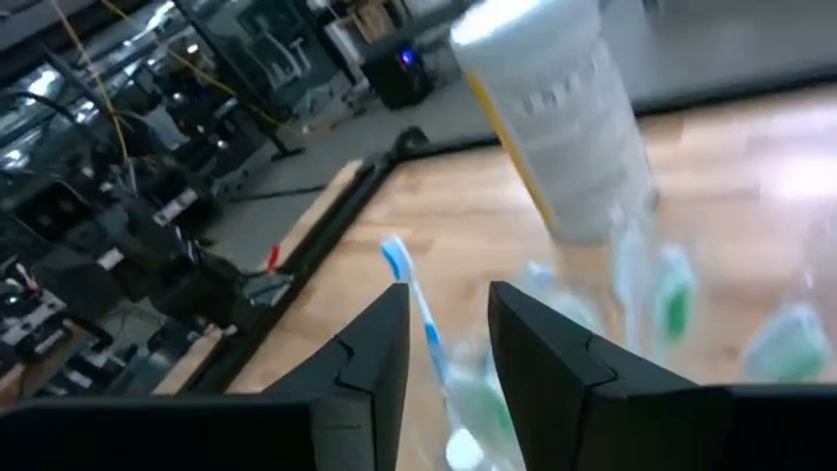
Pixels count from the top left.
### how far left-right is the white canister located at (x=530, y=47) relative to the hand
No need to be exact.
3 in to the right

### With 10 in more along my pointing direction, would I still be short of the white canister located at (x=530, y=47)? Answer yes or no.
No

